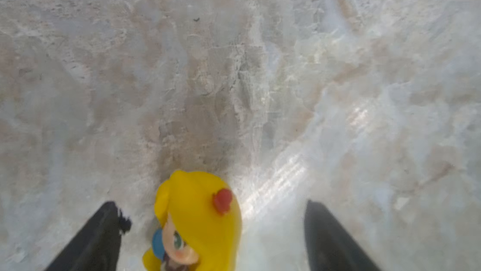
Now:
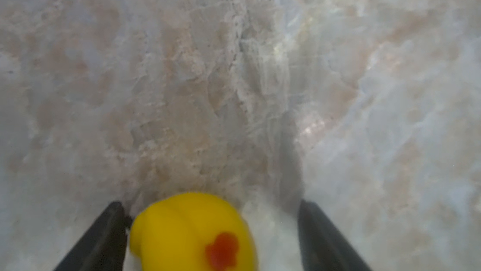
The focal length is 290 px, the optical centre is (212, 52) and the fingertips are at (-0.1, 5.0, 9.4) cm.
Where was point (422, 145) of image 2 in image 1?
[357, 156]
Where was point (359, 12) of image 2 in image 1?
[316, 61]
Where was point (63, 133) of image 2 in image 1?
[111, 124]
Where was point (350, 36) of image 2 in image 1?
[310, 76]
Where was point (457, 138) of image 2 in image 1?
[380, 152]
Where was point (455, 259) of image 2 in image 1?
[381, 247]
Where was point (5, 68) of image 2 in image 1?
[79, 75]
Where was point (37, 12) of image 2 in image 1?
[108, 39]
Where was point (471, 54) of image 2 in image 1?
[387, 95]
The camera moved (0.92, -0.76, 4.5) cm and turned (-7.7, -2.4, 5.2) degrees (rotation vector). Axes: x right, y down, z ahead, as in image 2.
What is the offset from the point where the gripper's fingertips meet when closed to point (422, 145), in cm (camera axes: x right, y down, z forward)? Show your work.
Same point in image 1: (357, 156)
Lens distortion: small
With the camera's turn undone = (357, 156) rotated by (7.7, 2.4, -5.2) degrees = (374, 102)
Shift in x = 374 − 422 = -48 px
Pixels from centre = 374 − 212 = 162 px
Depth = (focal length × move right − pixels from centre × move ahead) / shift = (290 × 0.92 − 162 × 4.5) / (-48) = (266.8 − 729) / (-48) = -462.2 / (-48) = 9.6 cm
Right of the camera ≈ 7.0 cm
Down from the camera ≈ 2.9 cm
From the fingertips = (right, down, depth) − fingertips = (7.0, 2.9, 9.6) − (-0.1, 5.0, 9.4) = (7.1, -2.1, 0.2) cm
Would closing now pinch that exact spot? no
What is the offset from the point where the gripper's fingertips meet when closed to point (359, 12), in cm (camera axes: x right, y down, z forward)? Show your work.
Same point in image 1: (316, 61)
Lens distortion: small
With the camera's turn undone = (316, 61) rotated by (7.7, 2.4, -5.2) degrees = (329, 12)
Shift in x = 329 − 359 = -30 px
Pixels from centre = 329 − 212 = 117 px
Depth = (focal length × move right − pixels from centre × move ahead) / shift = (290 × 0.92 − 117 × 4.5) / (-30) = (266.8 − 526.5) / (-30) = -259.7 / (-30) = 8.7 cm
Right of the camera = (x − centre x) × depth / focal length = (359 − 212) × 8.7 / 290 = 4.4 cm
Down from the camera = (y − centre y) × depth / focal length = (12 − 52) × 8.7 / 290 = -1.2 cm
From the fingertips = (right, down, depth) − fingertips = (4.4, -1.2, 8.7) − (-0.1, 5.0, 9.4) = (4.5, -6.2, -0.7) cm
Would closing now pinch that exact spot? no
